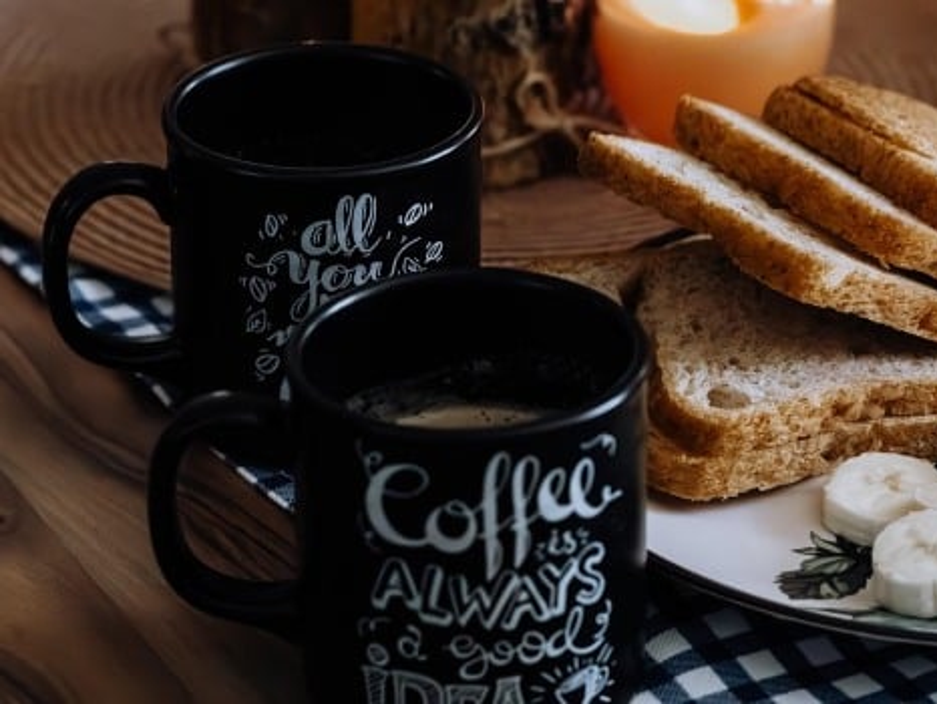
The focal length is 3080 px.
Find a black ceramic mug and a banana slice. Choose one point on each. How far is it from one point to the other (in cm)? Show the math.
Black ceramic mug: pixel (284, 204), depth ~ 72.6 cm
Banana slice: pixel (933, 564), depth ~ 71.3 cm
Offset in the image plane ~ 17.4 cm
Depth offset = 72.6 - 71.3 = 1.3 cm
Straight-line distance = sqrt(offset in the image plane**2 + depth offset**2) = sqrt(17.4**2 + 1.3**2) = 17.4 cm
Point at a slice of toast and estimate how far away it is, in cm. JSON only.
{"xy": [801, 250], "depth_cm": 78.9}
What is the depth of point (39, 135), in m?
0.964
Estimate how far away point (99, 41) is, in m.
1.035
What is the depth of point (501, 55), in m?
0.941
